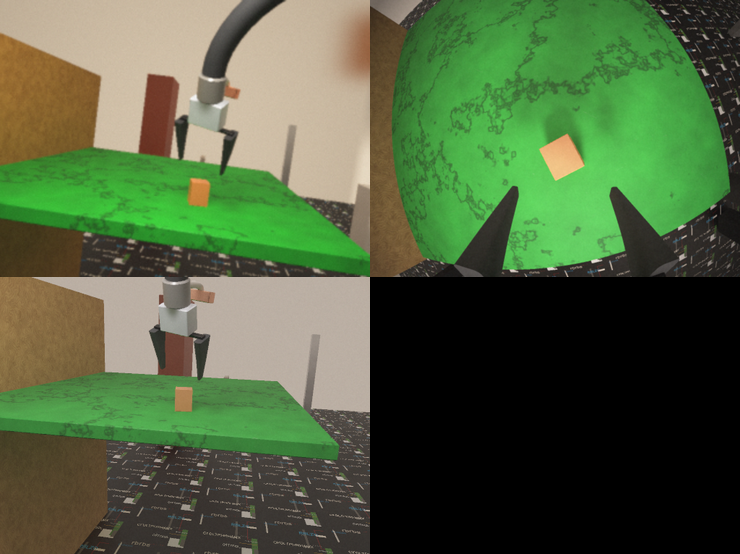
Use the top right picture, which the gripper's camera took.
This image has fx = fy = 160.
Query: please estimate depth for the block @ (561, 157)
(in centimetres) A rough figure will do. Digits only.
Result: 20
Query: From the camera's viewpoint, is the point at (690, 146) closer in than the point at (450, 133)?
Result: Yes.
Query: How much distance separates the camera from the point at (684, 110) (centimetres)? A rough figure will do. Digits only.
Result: 22
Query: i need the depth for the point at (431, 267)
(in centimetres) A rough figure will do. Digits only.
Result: 120
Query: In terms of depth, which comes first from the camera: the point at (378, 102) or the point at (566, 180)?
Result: point at (566, 180)
